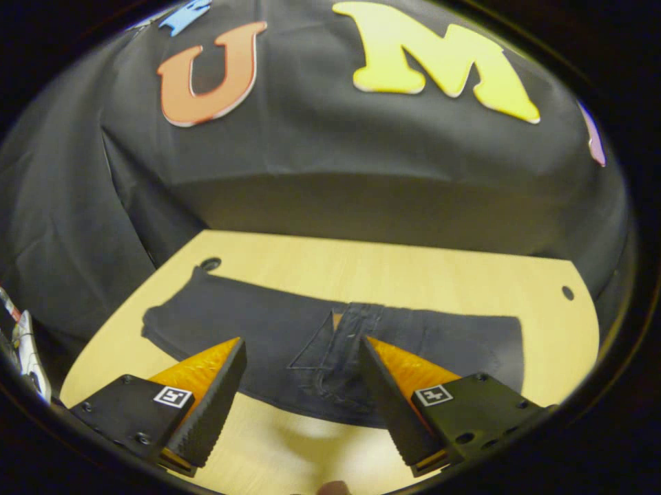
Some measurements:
The camera's distance to the wooden table near column 411, row 275 comes out to 42 cm.
The camera's distance to the surface at column 249, row 176 comes out to 46 cm.
The camera's distance to the surface at column 214, row 197 comes out to 51 cm.
The camera's distance to the surface at column 117, row 249 comes out to 51 cm.
The camera's distance to the surface at column 280, row 278 comes out to 42 cm.
